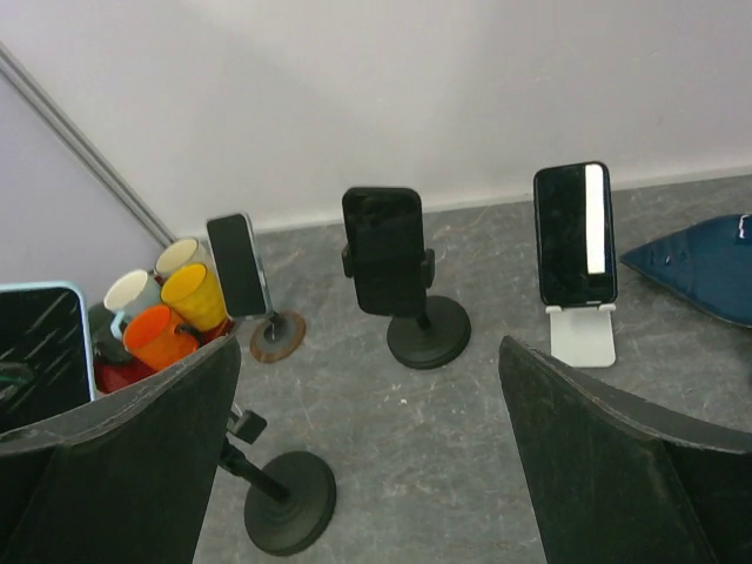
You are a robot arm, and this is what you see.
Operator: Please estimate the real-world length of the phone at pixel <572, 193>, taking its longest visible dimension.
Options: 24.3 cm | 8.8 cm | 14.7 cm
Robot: 14.7 cm
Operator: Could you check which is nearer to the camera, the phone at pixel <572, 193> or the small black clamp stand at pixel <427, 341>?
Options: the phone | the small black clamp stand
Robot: the phone
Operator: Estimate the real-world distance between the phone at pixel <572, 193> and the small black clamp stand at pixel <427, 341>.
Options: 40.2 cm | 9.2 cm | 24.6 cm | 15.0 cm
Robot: 24.6 cm
